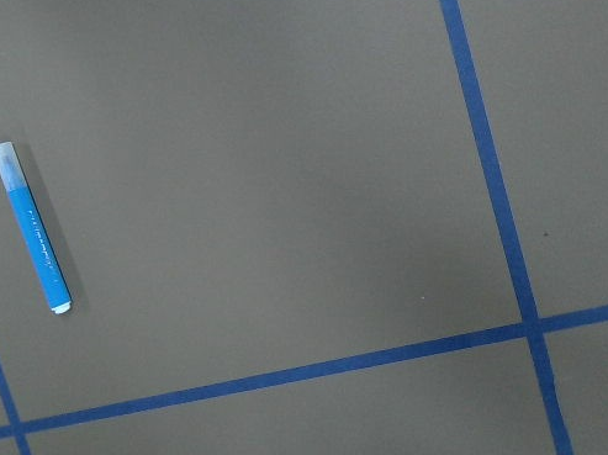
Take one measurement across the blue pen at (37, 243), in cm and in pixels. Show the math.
Real size: about 13.3 cm
Edge pixels: (0, 144), (63, 311)
Apparent size = sqrt((63 - 0)^2 + (311 - 144)^2) = 178 px
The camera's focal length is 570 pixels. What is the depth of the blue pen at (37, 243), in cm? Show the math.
Depth = focal length * real size / apparent size = 570 * 13.3 / 178 = 42.6 cm
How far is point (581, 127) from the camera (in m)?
0.34
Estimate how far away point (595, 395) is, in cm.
36.0
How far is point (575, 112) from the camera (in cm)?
34.3
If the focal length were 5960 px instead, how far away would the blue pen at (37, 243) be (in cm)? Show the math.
Depth = focal length * real size / apparent size = 5960 * 13.3 / 178 = 445.3 cm
